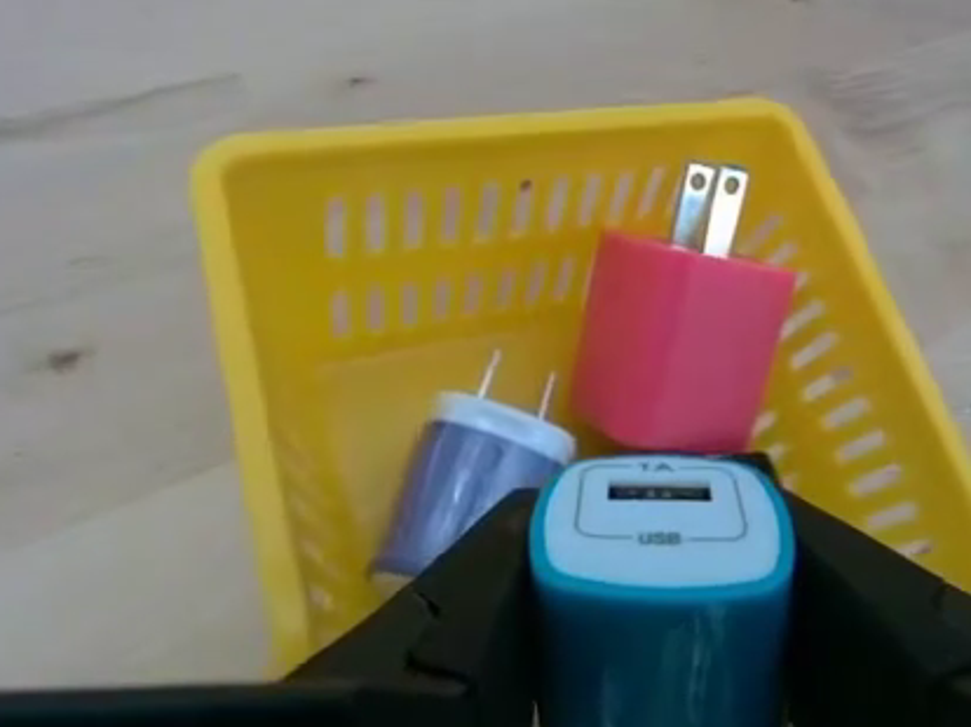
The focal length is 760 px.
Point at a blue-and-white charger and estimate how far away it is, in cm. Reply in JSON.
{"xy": [664, 552], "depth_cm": 7.9}
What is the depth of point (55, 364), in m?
0.151
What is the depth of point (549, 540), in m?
0.082
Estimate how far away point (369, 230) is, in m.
0.138
